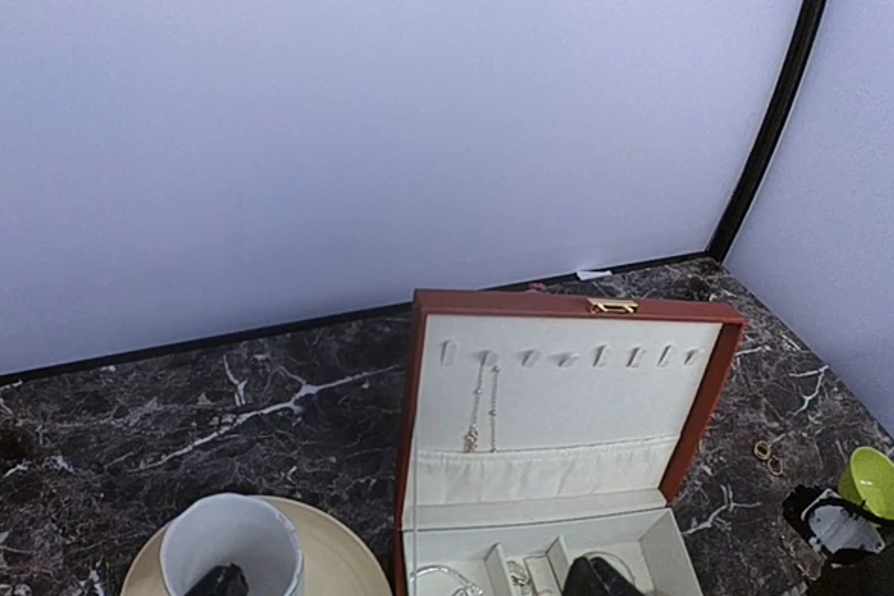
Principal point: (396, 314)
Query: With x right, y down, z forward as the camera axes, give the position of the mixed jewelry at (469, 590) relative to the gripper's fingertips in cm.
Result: (5.3, 15.8, 27.1)
